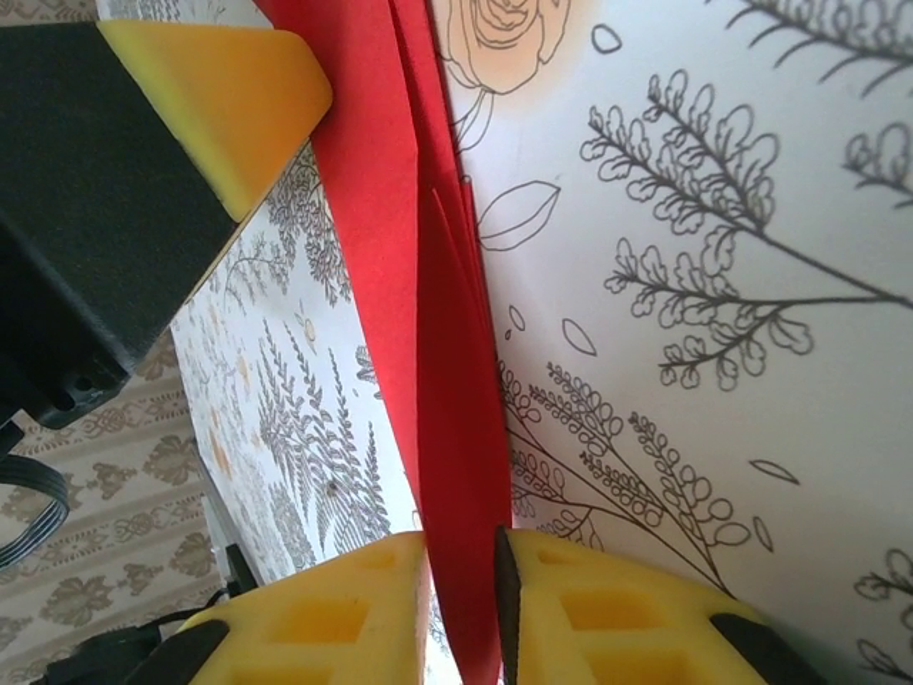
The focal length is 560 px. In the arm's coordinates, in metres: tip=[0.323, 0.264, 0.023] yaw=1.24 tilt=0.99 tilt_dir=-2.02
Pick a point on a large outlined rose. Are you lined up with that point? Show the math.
Large outlined rose: at (495, 42)
Spot straight below the gripper: (467, 554)
Gap right in the image: about -0.006 m, after correcting for the viewing angle (in raw pixels, the point is right of the landing spot)
Gap up in the image: about 0.078 m
Image right, in the arm's axes = (cos(yaw), sin(yaw)) = (cos(1.24), sin(1.24)) = (0.325, 0.946)
Image up, in the arm's axes = (-sin(yaw), cos(yaw)) = (-0.946, 0.325)
Move = gap right * image right + gap up * image up = -0.006 * (0.325, 0.946) + 0.078 * (-0.946, 0.325) = (-0.076, 0.020) m
New position = tip + move = (0.323, 0.264) + (-0.076, 0.020) = (0.247, 0.284) m
Distance to move = sqrt((-0.076)^2 + 0.020^2) = 0.079 m
Lined up (within 0.02 m)? 0.079 >= 0.02, so no
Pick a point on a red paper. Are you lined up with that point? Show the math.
Red paper: at (401, 203)
Spot straight below the gripper: (467, 554)
Gap right in the image: about -0.033 m
Gap up in the image: about 0.054 m
Image right, in the arm's axes = (cos(yaw), sin(yaw)) = (cos(1.24), sin(1.24)) = (0.325, 0.946)
Image up, in the arm's axes = (-sin(yaw), cos(yaw)) = (-0.946, 0.325)
Move = gap right * image right + gap up * image up = -0.033 * (0.325, 0.946) + 0.054 * (-0.946, 0.325) = (-0.062, -0.014) m
New position = tip + move = (0.323, 0.264) + (-0.062, -0.014) = (0.261, 0.250) m
Distance to move = sqrt((-0.062)^2 + (-0.014)^2) = 0.064 m
Lined up (within 0.02 m)? 0.064 >= 0.02, so no
